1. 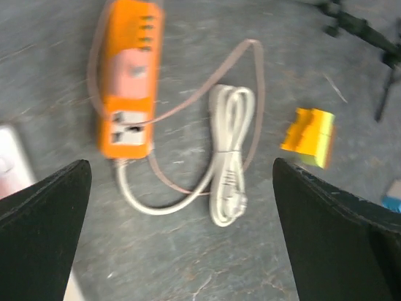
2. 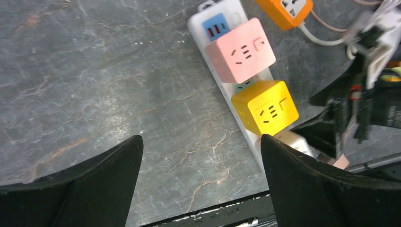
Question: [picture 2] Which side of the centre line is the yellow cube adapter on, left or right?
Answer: right

